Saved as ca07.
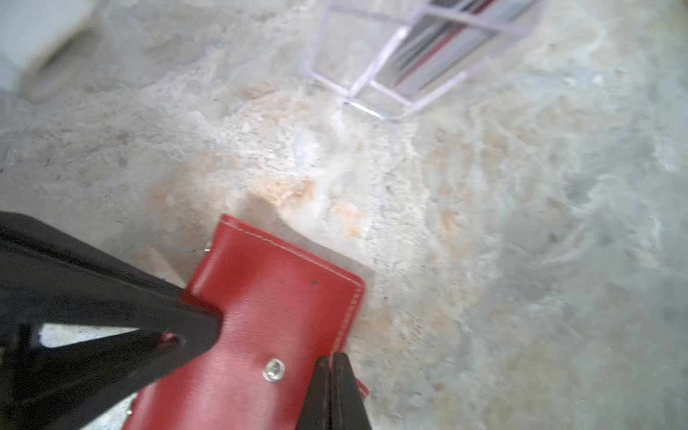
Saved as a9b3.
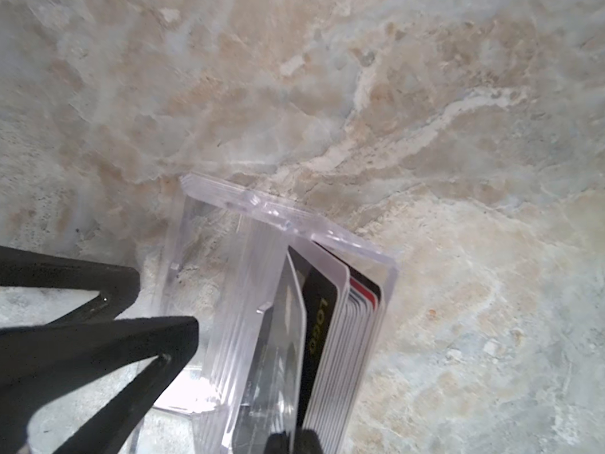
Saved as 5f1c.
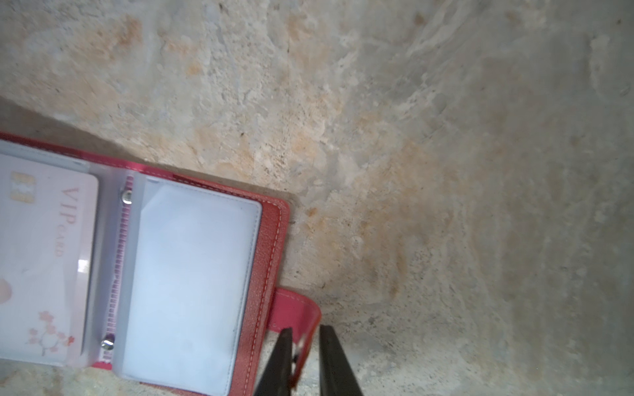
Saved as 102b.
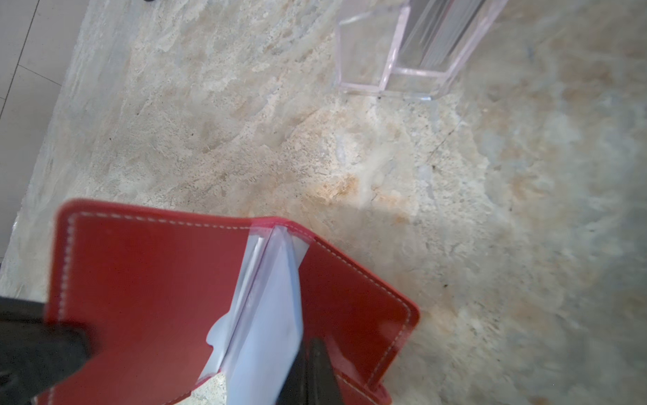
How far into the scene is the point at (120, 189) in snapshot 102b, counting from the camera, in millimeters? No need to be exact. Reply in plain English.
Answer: 254 mm or so.
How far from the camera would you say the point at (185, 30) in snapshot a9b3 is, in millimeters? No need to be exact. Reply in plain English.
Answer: Maybe 165 mm.
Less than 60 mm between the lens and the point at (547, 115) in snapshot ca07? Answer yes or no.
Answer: No.
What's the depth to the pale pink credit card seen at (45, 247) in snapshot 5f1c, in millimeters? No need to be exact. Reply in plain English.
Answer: About 100 mm.
